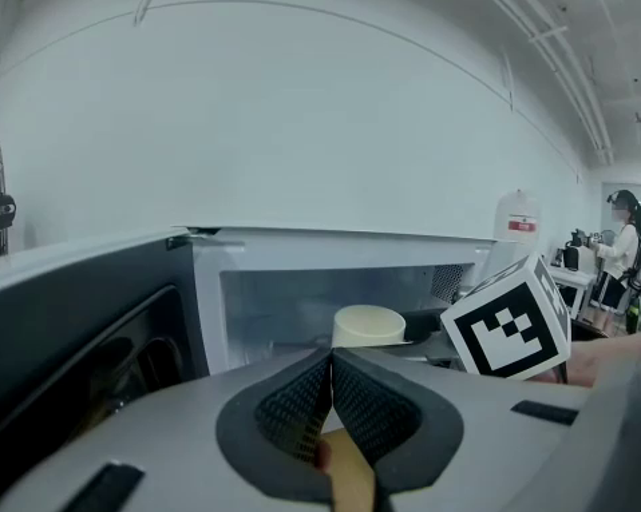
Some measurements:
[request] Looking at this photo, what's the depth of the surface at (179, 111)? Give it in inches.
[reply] 21.0 in
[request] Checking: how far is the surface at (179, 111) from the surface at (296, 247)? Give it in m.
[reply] 0.798 m
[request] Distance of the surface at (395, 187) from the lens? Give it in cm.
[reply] 86.8 cm
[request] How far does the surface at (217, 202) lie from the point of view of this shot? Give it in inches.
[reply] 25.7 in
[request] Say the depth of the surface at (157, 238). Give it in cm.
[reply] 7.1 cm
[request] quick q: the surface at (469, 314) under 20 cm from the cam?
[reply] Yep
